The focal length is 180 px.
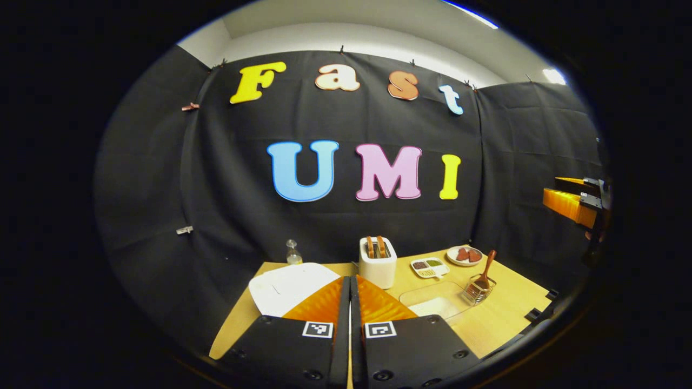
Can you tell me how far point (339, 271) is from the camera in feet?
2.398

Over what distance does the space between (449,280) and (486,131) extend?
43.17 inches

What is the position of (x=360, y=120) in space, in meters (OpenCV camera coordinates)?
(0.064, -0.438, 0.776)

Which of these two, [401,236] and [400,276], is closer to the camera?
[400,276]

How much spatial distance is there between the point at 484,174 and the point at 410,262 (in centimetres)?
80.5

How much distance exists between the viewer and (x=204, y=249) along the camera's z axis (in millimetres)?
676

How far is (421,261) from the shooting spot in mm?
728

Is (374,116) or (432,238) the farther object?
(432,238)

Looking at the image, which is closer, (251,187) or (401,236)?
(251,187)

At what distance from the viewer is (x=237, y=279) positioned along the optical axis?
74.2 cm

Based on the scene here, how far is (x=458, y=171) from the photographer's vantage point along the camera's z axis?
0.867 m

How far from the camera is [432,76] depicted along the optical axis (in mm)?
753

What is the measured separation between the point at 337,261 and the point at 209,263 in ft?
2.461

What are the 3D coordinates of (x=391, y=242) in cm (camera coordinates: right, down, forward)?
(23.5, 26.7, 87.0)

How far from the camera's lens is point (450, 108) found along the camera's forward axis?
0.793 metres

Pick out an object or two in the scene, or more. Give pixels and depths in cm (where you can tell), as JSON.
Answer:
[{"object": "white rice cooker", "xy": [292, 286]}, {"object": "small glass bottle", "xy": [293, 253]}, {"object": "white toaster", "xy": [377, 262], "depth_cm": 53.1}, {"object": "wooden table", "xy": [513, 302]}]

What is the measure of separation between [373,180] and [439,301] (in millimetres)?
662

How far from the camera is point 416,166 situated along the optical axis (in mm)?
833
